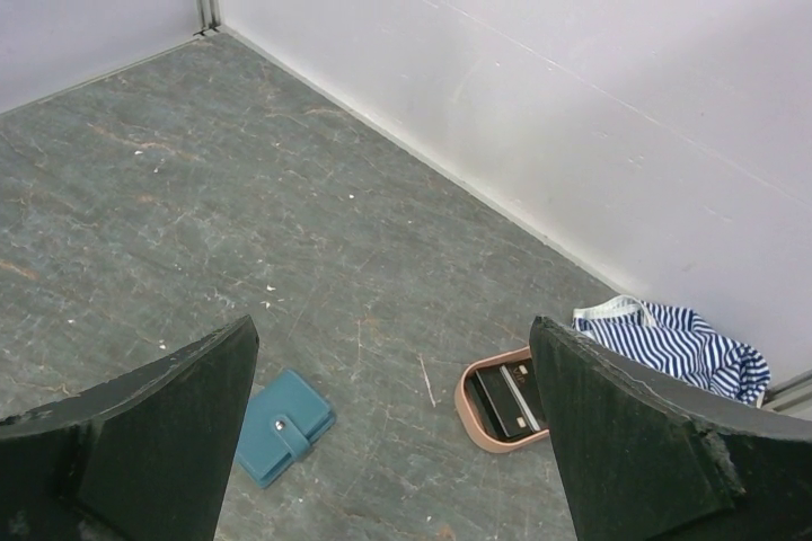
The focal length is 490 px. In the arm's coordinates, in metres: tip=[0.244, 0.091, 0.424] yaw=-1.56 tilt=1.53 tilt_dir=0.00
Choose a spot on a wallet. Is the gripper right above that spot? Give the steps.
Wallet: pixel (289, 414)
Spot straight below the gripper: (322, 538)
Offset right in the picture: about -0.047 m
Offset up in the picture: about 0.117 m
Picture right, in the arm's axes = (cos(yaw), sin(yaw)) = (cos(-1.56), sin(-1.56)) = (0.011, -1.000)
Picture up, in the arm's axes = (-sin(yaw), cos(yaw)) = (1.000, 0.011)
Move = offset right * picture right + offset up * picture up = -0.047 * (0.011, -1.000) + 0.117 * (1.000, 0.011) = (0.116, 0.048) m
Target = tip + move = (0.244, 0.091) + (0.116, 0.048) = (0.360, 0.139) m
Distance to move = sqrt(0.116^2 + 0.048^2) = 0.126 m
Lined up (within 0.02 m)? 0.126 >= 0.02, so no
